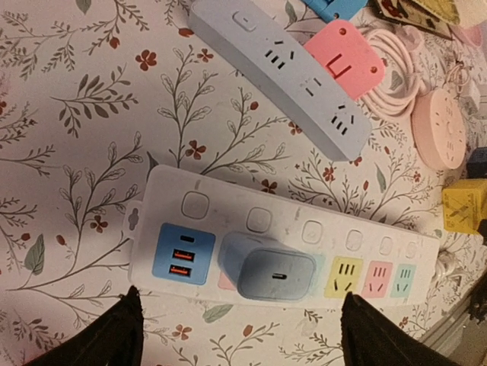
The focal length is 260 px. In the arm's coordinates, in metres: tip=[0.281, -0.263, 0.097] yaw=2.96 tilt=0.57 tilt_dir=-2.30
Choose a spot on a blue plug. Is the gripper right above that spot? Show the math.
Blue plug: pixel (273, 275)
Going straight down, the gripper lands at: (210, 267)
Offset right in the picture ≈ 0.023 m
Offset up in the picture ≈ 0.005 m, after correcting for the viewing angle (in raw pixels, the point is below the landing spot)
Picture right, in the arm's axes = (cos(yaw), sin(yaw)) = (cos(2.96), sin(2.96)) = (-0.984, 0.181)
Picture up, in the arm's axes = (-sin(yaw), cos(yaw)) = (-0.181, -0.984)
Move = offset right × picture right + offset up × picture up = 0.023 × (-0.984, 0.181) + 0.005 × (-0.181, -0.984) = (-0.024, -0.001) m
Target = tip + move = (0.281, -0.263) + (-0.024, -0.001) = (0.257, -0.264) m
Length of the move = √((-0.024)² + (-0.001)²) = 0.024 m
Lined up (within 0.02 m)? 0.024 ≥ 0.02, so no
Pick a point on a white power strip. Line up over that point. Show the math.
White power strip: pixel (304, 227)
Going straight down, the gripper lands at: (210, 267)
Offset right in the picture ≈ 0.066 m
Offset up in the picture ≈ 0.021 m
Picture right, in the arm's axes = (cos(yaw), sin(yaw)) = (cos(2.96), sin(2.96)) = (-0.984, 0.181)
Picture up, in the arm's axes = (-sin(yaw), cos(yaw)) = (-0.181, -0.984)
Move = offset right × picture right + offset up × picture up = 0.066 × (-0.984, 0.181) + 0.021 × (-0.181, -0.984) = (-0.069, -0.009) m
Target = tip + move = (0.281, -0.263) + (-0.069, -0.009) = (0.212, -0.272) m
Length of the move = √((-0.069)² + (-0.009)²) = 0.070 m
Lined up to begin with (within 0.02 m)? 0.070 ≥ 0.02, so no
